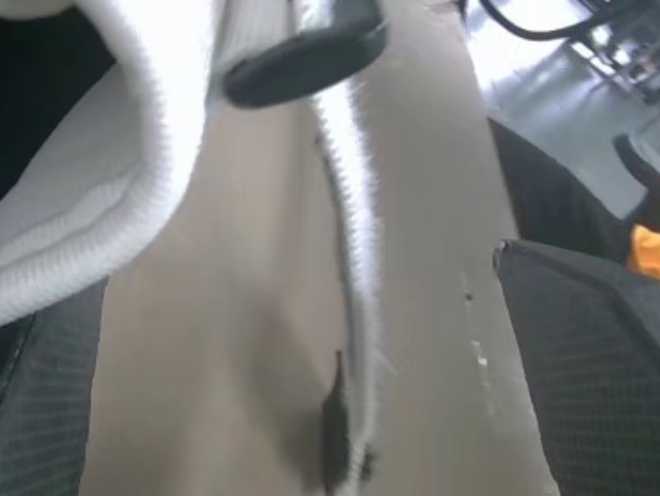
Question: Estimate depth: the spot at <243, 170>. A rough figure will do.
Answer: Approximately 18 centimetres.

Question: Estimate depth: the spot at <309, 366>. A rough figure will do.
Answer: Approximately 16 centimetres.

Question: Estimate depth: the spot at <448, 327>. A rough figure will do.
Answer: Approximately 20 centimetres.

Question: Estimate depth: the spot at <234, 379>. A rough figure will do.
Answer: Approximately 15 centimetres.

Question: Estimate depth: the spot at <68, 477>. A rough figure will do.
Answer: Approximately 7 centimetres.

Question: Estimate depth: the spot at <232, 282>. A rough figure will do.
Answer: Approximately 16 centimetres.

